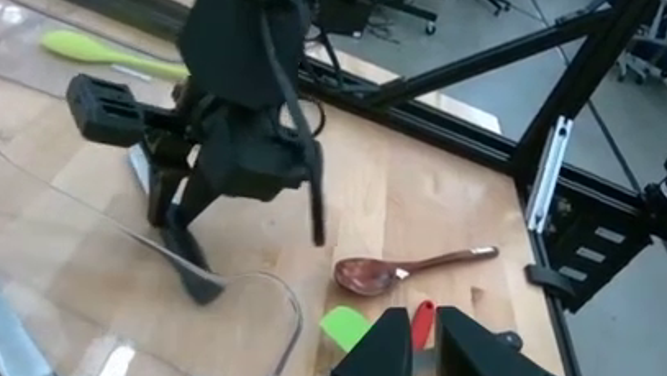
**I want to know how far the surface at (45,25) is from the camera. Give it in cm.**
57.3 centimeters, roughly.

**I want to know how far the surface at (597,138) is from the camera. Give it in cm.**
319.6 centimeters, roughly.

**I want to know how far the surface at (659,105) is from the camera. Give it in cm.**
415.7 centimeters, roughly.

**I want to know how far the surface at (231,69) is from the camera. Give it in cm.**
27.8 centimeters, roughly.

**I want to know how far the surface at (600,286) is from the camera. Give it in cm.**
76.1 centimeters, roughly.

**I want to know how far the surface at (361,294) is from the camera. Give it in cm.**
43.2 centimeters, roughly.

